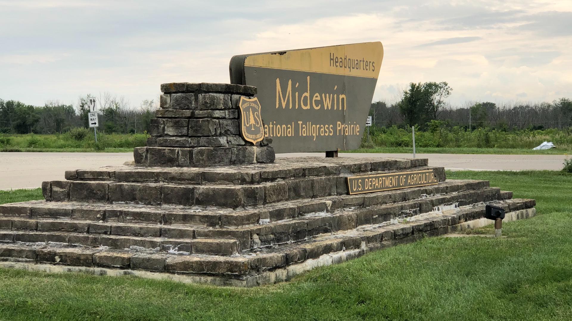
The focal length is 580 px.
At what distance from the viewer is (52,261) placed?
5918mm

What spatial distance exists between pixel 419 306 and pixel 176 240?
241cm

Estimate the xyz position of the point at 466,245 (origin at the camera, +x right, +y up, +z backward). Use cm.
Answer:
(220, -103, -701)

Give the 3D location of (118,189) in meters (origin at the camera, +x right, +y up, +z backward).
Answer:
(-1.90, -0.33, -6.51)

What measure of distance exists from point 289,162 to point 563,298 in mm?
3786

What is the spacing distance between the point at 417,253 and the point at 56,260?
3882mm

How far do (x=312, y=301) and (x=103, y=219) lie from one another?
2.66 meters

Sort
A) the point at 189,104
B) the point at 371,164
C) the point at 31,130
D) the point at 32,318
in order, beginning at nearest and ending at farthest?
the point at 32,318
the point at 189,104
the point at 371,164
the point at 31,130

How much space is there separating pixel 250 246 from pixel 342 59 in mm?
4378

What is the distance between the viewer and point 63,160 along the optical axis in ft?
74.3

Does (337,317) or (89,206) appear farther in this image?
(89,206)

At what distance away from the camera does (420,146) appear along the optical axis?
102 feet

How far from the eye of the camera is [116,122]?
49.6 m

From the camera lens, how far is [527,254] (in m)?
6.37

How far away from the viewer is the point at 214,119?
22.2 feet

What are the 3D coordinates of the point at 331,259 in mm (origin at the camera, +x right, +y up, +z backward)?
(494, -1077, -6227)

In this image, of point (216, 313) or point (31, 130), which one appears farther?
point (31, 130)

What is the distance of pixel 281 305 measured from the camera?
480 cm

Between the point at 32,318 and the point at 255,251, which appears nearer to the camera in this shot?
the point at 32,318

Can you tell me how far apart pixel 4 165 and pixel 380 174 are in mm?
16843

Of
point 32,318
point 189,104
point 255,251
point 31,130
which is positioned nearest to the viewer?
point 32,318

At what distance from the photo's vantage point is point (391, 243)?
7113 millimetres

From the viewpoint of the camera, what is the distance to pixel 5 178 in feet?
52.4
